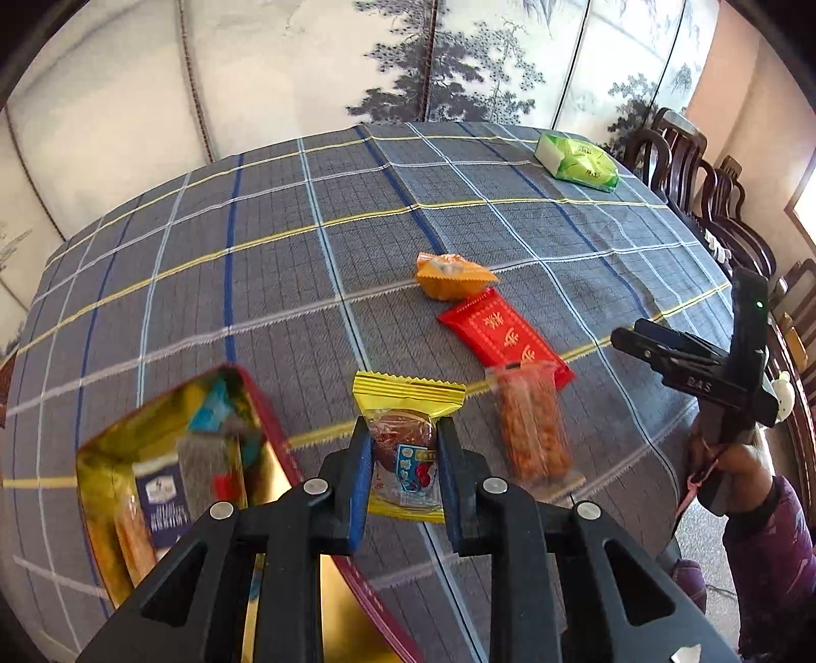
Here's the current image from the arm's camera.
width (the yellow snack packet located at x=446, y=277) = 37 mm
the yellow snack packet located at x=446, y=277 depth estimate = 230 mm
